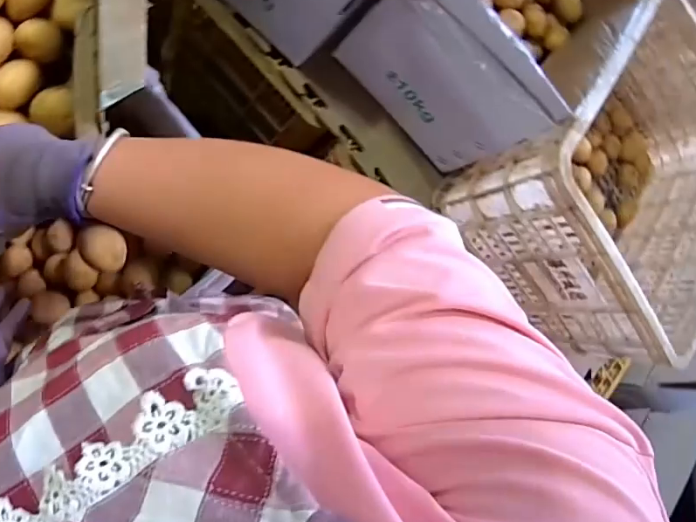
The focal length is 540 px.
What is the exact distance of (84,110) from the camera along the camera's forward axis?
1.230 ft

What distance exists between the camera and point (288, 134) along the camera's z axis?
0.872m

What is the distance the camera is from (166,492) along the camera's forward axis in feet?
0.592

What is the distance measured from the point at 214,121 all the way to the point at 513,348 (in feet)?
3.147

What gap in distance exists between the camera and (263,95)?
2.675ft

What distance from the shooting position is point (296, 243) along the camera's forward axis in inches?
11.63

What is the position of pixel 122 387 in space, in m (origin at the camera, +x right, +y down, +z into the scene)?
(-0.097, 0.056, 0.216)

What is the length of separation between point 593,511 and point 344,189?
20.5cm

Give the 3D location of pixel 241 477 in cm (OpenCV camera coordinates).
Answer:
(-3.7, 8.0, 18.4)

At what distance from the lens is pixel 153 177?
29.8 cm

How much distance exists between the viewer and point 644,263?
2.767 feet

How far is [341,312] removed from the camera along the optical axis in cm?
25.8

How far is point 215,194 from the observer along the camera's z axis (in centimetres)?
29.6

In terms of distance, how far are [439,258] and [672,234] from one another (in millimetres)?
803

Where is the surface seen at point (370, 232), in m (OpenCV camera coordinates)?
(0.012, -0.014, 0.273)
